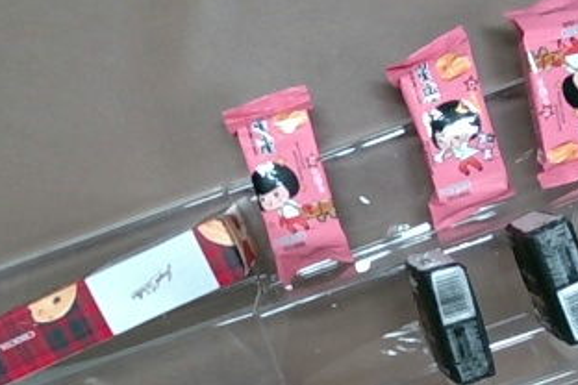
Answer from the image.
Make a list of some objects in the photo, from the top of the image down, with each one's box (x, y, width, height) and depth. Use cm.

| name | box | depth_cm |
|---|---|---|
| pink snack packet | [387, 26, 126, 204] | 45.9 |
| pink snack packet | [224, 85, 130, 200] | 46.4 |
| small black box | [408, 250, 87, 135] | 40.8 |

